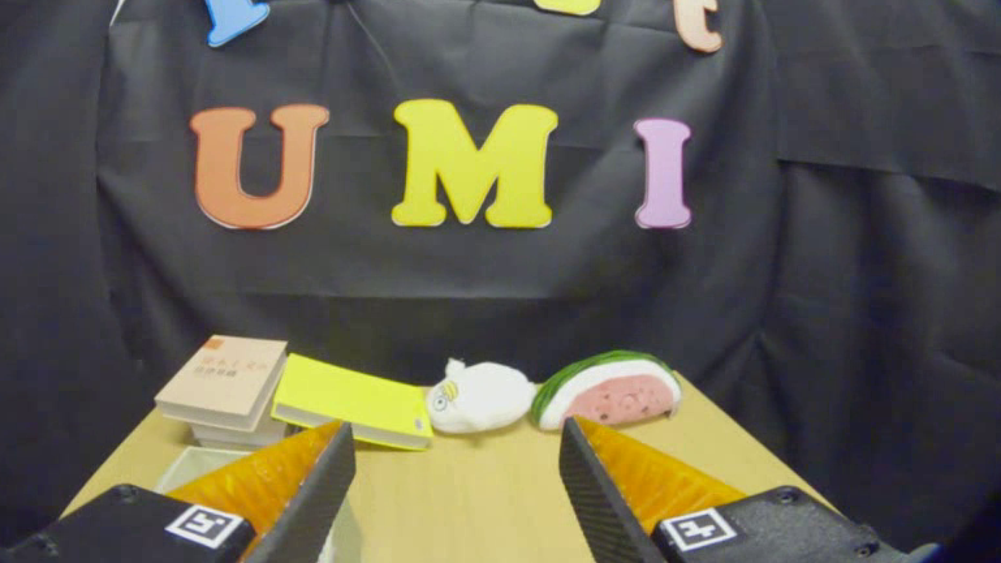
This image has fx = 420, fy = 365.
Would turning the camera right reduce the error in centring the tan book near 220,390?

no

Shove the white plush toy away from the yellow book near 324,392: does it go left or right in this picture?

right

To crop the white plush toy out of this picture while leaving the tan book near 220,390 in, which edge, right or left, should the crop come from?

right

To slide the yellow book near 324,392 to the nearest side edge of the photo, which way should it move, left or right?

left

